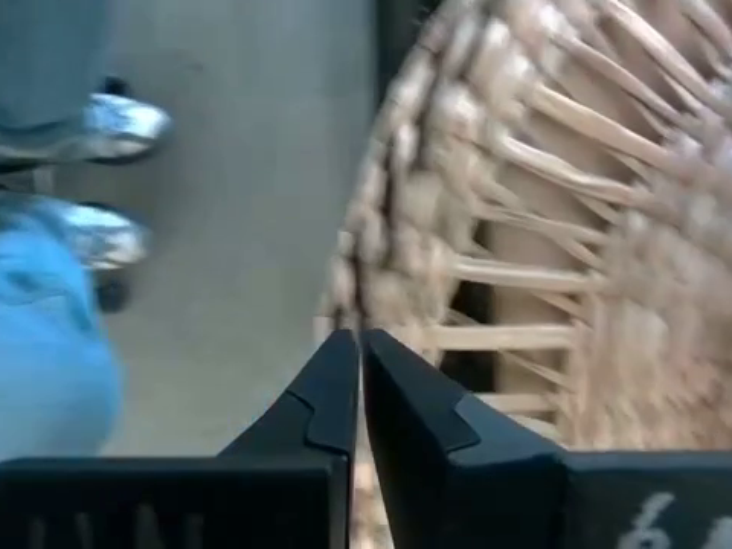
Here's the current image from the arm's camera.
- I need the actual distance from the spot at (391, 282) to the spot at (424, 83), not the on-screen one. I need it in inches. Round it.
= 2
- Guess how far the spot at (403, 205) is from the lens. I need it in inches. Round it.
= 5
- What's the distance between the spot at (403, 205) and the spot at (680, 113)? I need it in inches. Round it.
= 3
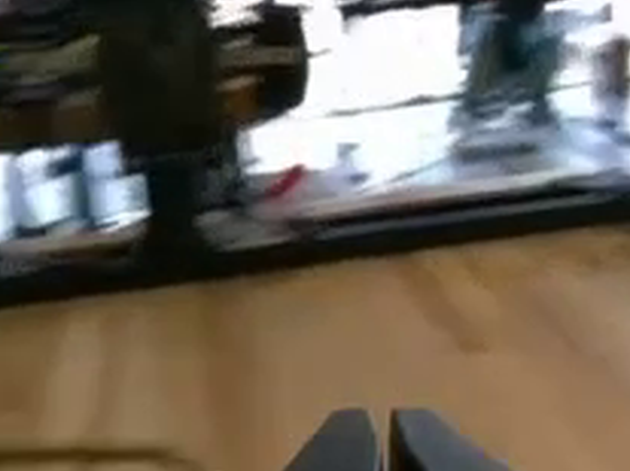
- I need the actual distance from the spot at (543, 320) to the spot at (220, 445), not the on-screen one. I need it in inches. Round it.
= 9
- Guess how far the spot at (229, 241) is from the lens. I need it in inches. Round it.
= 29
- What's the distance between the spot at (534, 235) and the spot at (229, 241)? I need it in inches. Round it.
= 9
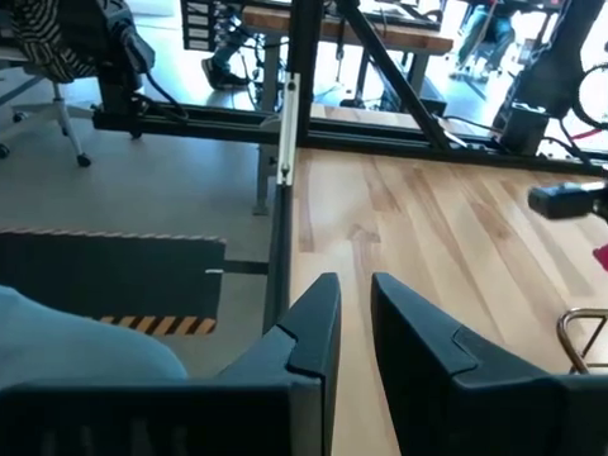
- I need the actual distance from the spot at (185, 251) to the spot at (342, 117), not the on-screen one. I need it in inches. Round it.
= 45
- Guess how far the spot at (407, 142) is from the lens. I need it in inches. Round it.
= 24
- What's the distance between the spot at (65, 145) and the spot at (18, 153)? I need it in inches. Round it.
= 8
